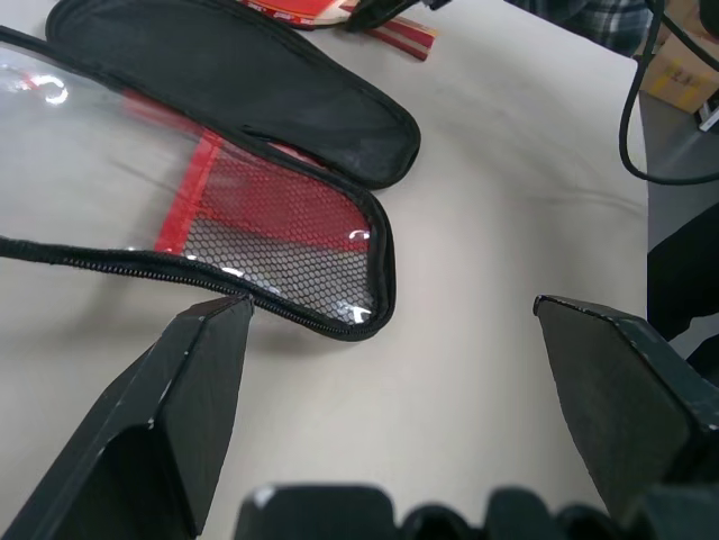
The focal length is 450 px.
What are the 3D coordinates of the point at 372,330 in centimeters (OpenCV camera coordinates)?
(0.6, 2.7, 20.8)

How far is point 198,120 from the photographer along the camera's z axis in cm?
24.2

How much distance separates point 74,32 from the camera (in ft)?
0.872

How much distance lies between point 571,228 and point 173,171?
25.7cm

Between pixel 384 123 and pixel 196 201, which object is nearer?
pixel 196 201

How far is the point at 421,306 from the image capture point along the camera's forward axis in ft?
0.763

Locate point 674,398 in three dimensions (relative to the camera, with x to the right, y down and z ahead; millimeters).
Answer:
(44, 18, 61)

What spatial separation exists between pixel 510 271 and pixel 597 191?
0.134 m

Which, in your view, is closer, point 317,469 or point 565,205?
point 317,469

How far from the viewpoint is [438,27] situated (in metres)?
0.445

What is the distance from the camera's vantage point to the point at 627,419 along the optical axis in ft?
0.226

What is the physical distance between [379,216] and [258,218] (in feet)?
0.228

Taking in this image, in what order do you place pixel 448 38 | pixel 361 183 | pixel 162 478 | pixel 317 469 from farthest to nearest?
1. pixel 448 38
2. pixel 361 183
3. pixel 317 469
4. pixel 162 478

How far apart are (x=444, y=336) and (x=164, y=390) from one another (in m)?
0.178

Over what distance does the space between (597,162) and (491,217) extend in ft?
0.471

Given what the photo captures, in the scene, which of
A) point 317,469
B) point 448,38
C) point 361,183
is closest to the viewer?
point 317,469

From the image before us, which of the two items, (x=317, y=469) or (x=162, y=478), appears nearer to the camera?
(x=162, y=478)

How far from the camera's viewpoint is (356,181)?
10.80 inches

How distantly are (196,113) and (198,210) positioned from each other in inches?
2.67

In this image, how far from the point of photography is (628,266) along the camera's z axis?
0.299 metres

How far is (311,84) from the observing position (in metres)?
0.320

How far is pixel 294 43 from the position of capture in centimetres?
34.4

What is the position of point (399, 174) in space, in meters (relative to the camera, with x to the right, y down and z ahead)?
(0.026, -0.063, 0.288)
